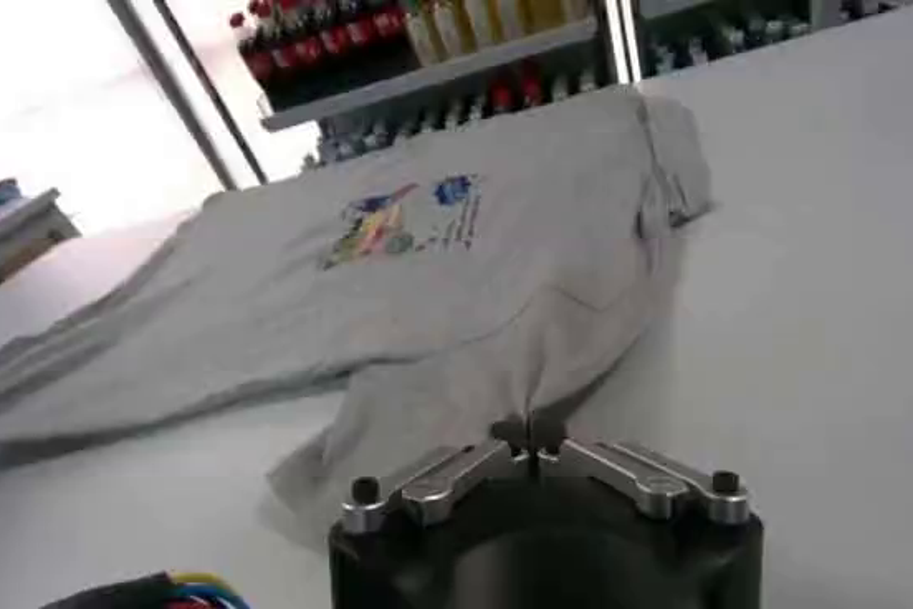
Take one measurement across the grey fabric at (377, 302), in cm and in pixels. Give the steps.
Physical size ≈ 49.3 cm
Opposite edges: (72, 436), (701, 161)
Size in the image = √((701 - 72)² + (436 - 161)²) = 686 px
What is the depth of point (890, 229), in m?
0.302
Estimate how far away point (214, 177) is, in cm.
227.1
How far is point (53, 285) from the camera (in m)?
0.658
